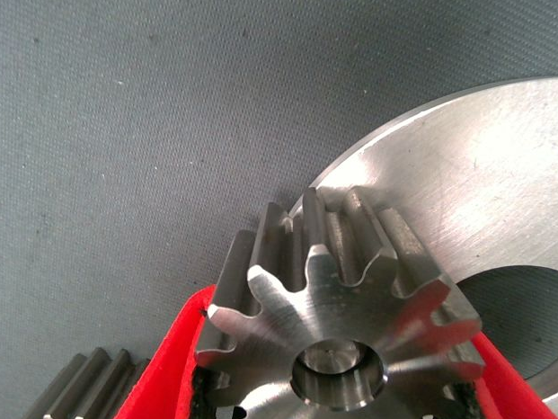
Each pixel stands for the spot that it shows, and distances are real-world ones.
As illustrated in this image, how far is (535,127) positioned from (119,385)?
13.6cm

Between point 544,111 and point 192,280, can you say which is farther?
point 192,280

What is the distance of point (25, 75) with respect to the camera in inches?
3.33

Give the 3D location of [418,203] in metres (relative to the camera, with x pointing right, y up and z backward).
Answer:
(0.035, 0.001, -0.086)

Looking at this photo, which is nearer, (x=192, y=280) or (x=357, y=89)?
(x=357, y=89)

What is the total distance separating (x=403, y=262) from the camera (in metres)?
0.064

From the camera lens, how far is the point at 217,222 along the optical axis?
9.4 centimetres

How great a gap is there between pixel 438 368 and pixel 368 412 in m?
0.016

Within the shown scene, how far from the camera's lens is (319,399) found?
2.66 inches

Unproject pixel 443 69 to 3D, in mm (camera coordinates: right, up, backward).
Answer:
(35, 30, -75)

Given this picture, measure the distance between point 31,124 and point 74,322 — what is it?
0.204ft

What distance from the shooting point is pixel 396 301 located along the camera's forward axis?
2.33 inches

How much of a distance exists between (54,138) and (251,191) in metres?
0.052

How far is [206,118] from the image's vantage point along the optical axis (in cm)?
8.4

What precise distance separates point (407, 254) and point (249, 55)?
54mm

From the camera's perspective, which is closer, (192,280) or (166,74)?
(166,74)

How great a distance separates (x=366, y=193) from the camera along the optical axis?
0.088 meters

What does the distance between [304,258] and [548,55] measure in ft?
0.218

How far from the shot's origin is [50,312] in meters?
0.112

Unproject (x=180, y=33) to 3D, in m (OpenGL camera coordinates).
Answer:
(-0.022, 0.039, -0.078)

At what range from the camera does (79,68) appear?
8.3cm
